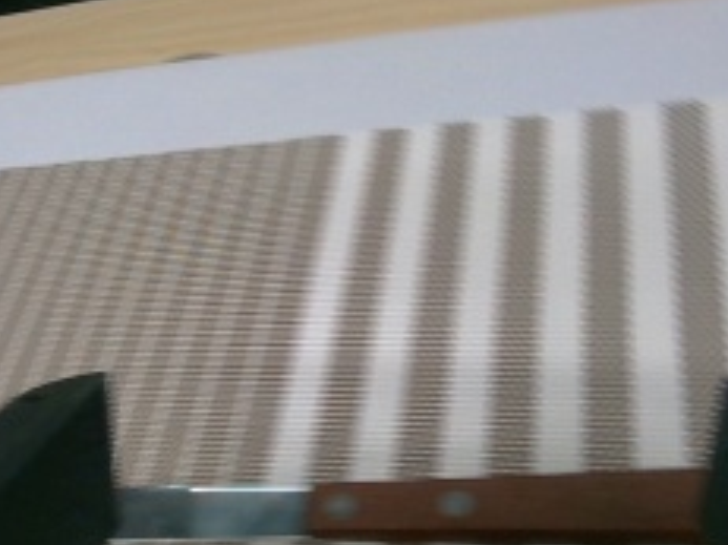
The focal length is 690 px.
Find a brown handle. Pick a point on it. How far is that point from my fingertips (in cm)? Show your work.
Where the fingertips would meet: pixel (393, 392), depth ≈ 11.2 cm
Brown handle: pixel (606, 505), depth ≈ 15.5 cm
Forward = object depth - fingertip depth = 15.5 - 11.2 = 4.3 cm
Right of the fingertips ≈ 5.2 cm
Down from the fingertips ≈ 2.8 cm
Total distance = √(forward² + right² + down²) = √(4.3² + 5.2² + 2.8²) = 7.3 cm
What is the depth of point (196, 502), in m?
0.184
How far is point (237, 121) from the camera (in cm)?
25.8
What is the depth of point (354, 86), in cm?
25.2
